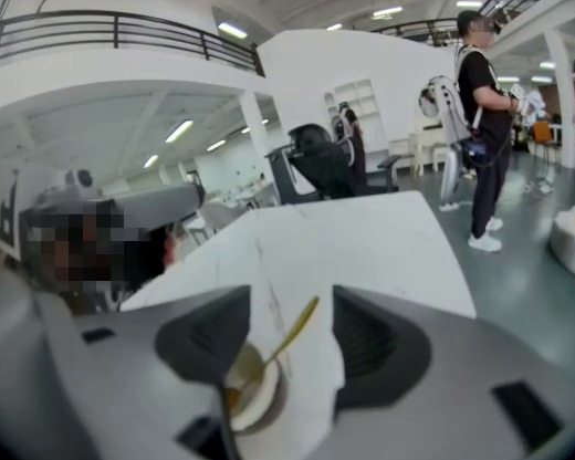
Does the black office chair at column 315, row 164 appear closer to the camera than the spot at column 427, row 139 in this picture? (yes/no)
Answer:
yes
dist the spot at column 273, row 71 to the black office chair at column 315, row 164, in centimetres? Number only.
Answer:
343.0
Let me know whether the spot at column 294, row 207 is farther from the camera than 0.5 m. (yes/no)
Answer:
yes
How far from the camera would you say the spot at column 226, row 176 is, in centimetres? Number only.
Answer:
663.2
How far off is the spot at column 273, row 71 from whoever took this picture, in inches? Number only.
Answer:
101.6
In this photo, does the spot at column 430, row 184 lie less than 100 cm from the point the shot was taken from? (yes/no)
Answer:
no
